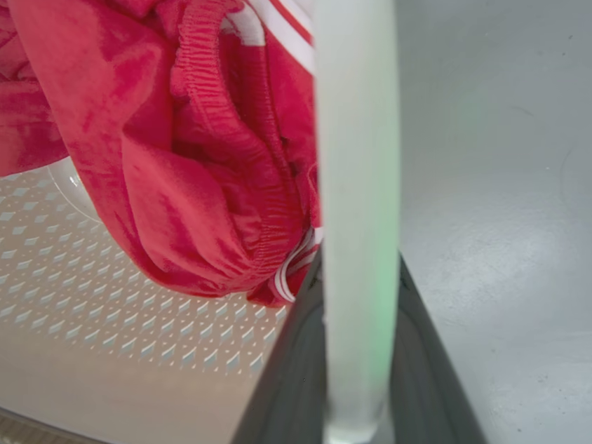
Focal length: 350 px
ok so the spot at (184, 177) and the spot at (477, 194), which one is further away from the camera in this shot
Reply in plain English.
The spot at (477, 194) is further.
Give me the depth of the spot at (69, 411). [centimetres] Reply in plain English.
Maybe 17.9 cm.
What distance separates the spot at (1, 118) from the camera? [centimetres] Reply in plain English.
Roughly 22.7 cm.
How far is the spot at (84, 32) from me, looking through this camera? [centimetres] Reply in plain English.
Somewhere near 19.5 cm.
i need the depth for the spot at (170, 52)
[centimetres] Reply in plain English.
About 19.1 cm.
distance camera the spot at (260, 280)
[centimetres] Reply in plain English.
I'd estimate 20.8 cm.
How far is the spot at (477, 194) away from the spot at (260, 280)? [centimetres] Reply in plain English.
It comes to 14.0 cm.
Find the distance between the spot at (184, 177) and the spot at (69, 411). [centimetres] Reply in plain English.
Roughly 12.5 cm in a straight line.
